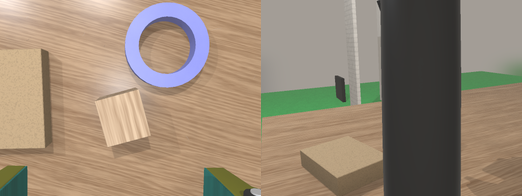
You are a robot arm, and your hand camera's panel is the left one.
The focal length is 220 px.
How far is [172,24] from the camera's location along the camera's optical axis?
0.315 meters

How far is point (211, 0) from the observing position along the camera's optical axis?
1.031 ft

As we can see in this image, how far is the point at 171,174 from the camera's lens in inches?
13.12

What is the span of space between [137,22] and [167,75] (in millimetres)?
81

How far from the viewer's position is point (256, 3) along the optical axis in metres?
0.318

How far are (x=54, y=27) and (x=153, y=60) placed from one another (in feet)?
0.496

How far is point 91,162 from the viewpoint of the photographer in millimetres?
326

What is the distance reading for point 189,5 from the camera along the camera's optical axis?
31.4cm

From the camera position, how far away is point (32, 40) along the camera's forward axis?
308mm

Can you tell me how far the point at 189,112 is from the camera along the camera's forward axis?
0.327 metres

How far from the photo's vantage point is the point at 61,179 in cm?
32.7

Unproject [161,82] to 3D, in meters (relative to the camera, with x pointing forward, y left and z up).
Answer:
(0.297, -0.041, 0.021)

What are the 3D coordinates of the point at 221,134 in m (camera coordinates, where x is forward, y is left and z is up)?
(0.331, -0.134, -0.053)

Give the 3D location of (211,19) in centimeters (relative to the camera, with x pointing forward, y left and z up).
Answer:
(31.7, -11.6, 11.2)

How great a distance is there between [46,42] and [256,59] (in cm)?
30.5
